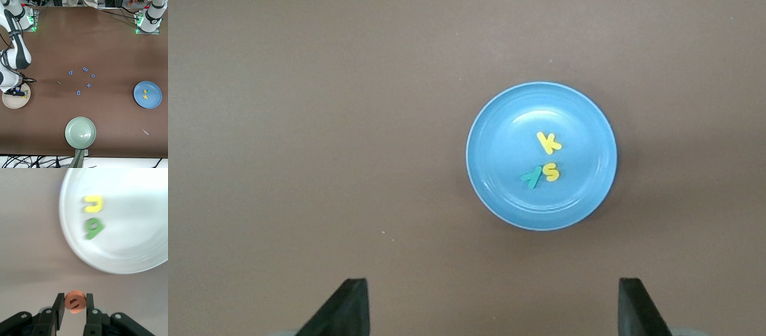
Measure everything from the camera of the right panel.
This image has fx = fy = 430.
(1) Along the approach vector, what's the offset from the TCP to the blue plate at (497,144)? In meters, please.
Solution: 0.413
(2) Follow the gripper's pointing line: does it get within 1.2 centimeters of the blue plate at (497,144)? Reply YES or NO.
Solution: NO
